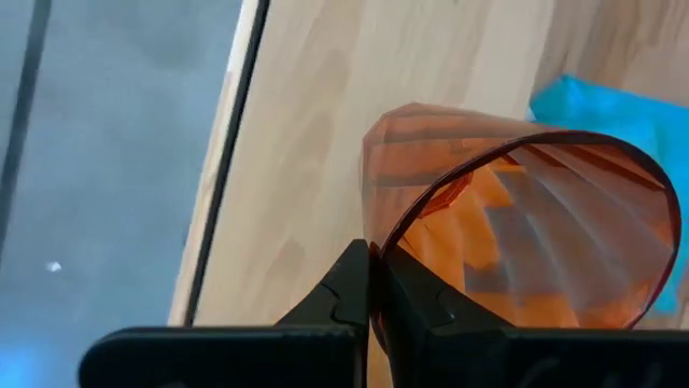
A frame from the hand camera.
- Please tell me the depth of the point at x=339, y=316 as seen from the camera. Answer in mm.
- The point at x=339, y=316 sits about 61 millimeters away.
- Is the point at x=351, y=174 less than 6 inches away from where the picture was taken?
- nope
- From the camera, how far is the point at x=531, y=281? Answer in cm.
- Maybe 14.2 centimeters.
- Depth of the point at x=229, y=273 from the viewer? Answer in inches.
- About 10.5 inches.
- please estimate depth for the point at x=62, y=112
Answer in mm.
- Looks like 1307 millimeters.
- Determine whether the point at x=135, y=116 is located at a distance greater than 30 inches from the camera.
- yep
